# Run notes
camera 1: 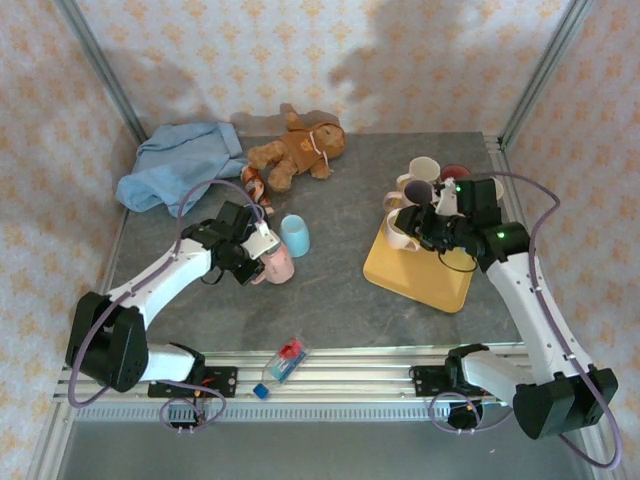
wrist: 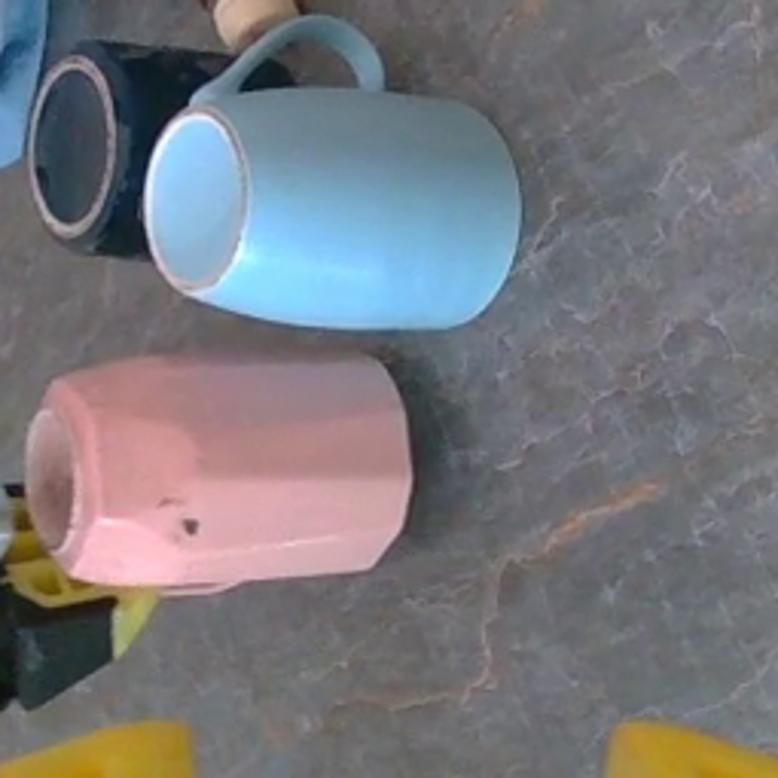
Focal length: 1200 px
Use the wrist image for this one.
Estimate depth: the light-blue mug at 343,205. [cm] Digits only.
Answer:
36.2
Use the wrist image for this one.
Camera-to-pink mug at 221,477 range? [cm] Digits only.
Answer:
37.3
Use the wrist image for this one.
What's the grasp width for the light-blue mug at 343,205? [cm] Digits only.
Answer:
11.9
